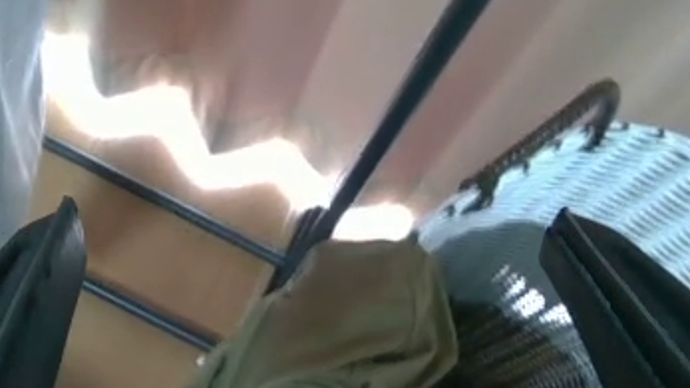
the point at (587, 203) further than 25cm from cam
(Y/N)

Y

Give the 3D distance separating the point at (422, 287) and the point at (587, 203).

28.2cm

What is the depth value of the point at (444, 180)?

83.1cm

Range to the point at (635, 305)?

12.3cm

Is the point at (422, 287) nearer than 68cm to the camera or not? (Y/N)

Y

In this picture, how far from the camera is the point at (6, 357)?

10.0cm

